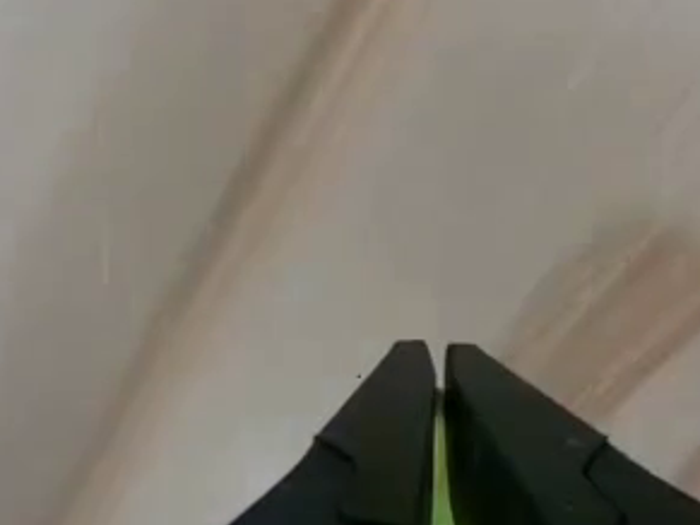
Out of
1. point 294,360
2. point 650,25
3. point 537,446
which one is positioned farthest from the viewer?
point 294,360

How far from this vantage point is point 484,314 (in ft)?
0.467

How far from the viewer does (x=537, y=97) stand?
5.17 inches

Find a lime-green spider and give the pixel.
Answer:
[441, 514]

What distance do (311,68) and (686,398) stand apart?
0.091 metres

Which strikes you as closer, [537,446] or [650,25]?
[537,446]

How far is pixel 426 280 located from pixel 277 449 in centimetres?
4.5

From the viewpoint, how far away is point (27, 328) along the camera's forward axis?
0.497 ft

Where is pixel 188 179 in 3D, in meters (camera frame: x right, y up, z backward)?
(-0.029, 0.015, -0.141)

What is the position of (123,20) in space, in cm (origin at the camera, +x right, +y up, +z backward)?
(-3.9, 4.2, -13.4)

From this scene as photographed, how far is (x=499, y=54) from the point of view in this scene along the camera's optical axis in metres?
0.130

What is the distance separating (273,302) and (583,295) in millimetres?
57

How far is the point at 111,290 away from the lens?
14.8cm

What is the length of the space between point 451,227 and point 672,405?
5.3 cm

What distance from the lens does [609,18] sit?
127 mm

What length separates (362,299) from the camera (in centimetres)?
14.4

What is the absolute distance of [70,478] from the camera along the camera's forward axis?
6.27 inches
